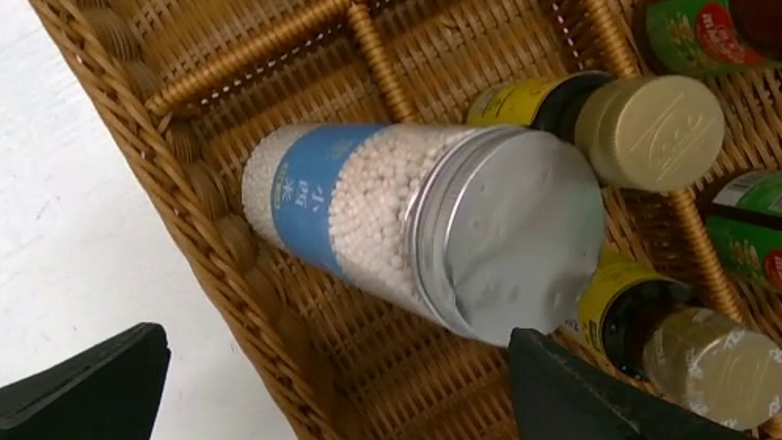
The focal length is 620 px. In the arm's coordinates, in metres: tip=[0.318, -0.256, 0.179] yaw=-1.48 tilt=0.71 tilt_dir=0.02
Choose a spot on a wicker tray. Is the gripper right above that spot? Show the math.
Wicker tray: pixel (201, 44)
Going straight down, the gripper lands at: (331, 285)
Error right in the picture ≈ -0.058 m
Error up in the picture ≈ 0.097 m
Picture right, in the arm's axes = (cos(yaw), sin(yaw)) = (cos(-1.48), sin(-1.48)) = (0.091, -0.996)
Picture up, in the arm's axes = (-sin(yaw), cos(yaw)) = (0.996, 0.091)
Move = error right × picture right + error up × picture up = -0.058 × (0.091, -0.996) + 0.097 × (0.996, 0.091) = (0.091, 0.067) m
Target = tip + move = (0.318, -0.256) + (0.091, 0.067) = (0.409, -0.189) m
Length of the move = √(0.091² + 0.067²) = 0.113 m
Lined up (within 0.02 m)? 0.113 ≥ 0.02, so no
